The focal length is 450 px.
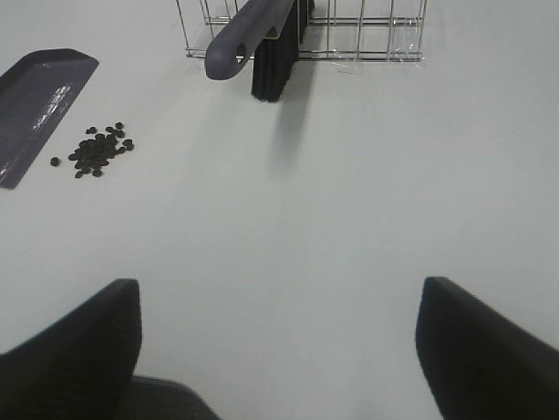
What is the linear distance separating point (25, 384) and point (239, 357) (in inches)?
11.38

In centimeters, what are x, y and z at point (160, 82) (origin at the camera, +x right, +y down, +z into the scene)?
(-14.6, -15.6, 55.6)

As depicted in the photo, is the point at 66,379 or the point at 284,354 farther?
the point at 284,354

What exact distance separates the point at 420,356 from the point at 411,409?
22.7cm

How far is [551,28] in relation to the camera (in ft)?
1.869

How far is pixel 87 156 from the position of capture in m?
0.485

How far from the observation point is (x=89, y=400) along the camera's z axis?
93mm

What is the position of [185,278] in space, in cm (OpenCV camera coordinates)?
(-8.0, 5.8, 39.2)

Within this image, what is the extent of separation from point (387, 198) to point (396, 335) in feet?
0.431

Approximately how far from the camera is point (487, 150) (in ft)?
1.494

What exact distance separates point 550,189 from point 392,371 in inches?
9.09

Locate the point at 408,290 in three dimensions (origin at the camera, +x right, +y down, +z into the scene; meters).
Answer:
(0.104, 0.065, 0.371)

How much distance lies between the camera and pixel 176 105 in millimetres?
529

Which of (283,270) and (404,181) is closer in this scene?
(283,270)

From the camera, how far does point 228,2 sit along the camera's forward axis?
0.657 metres

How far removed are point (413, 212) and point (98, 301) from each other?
0.354 meters

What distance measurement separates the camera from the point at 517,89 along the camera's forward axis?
507 mm

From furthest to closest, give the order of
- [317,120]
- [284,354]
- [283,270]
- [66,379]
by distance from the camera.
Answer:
[317,120], [283,270], [284,354], [66,379]

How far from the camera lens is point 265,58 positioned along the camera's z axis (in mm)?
492

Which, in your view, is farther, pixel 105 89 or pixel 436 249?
pixel 105 89

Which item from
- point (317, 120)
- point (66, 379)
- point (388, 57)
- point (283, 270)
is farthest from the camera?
point (388, 57)

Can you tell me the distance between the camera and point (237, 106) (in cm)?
52.1

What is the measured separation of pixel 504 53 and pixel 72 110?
0.517m
